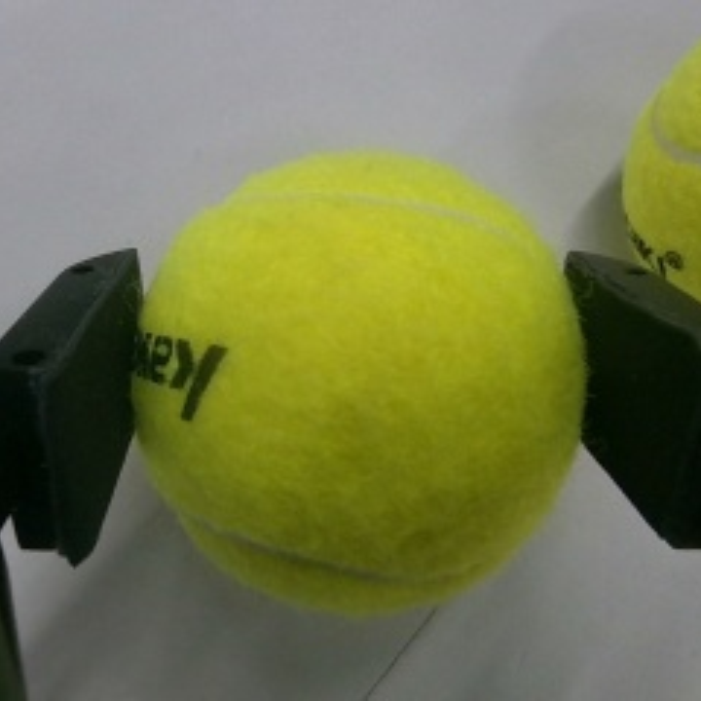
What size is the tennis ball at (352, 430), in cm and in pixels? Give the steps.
True size: about 6.9 cm
Edge pixels: (330, 608), (387, 153)
Size in the image = sqrt((387 - 330)^2 + (608 - 153)^2) = 459 px
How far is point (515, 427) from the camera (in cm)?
8.3
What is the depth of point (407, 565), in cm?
8.5
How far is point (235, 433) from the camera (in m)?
0.083
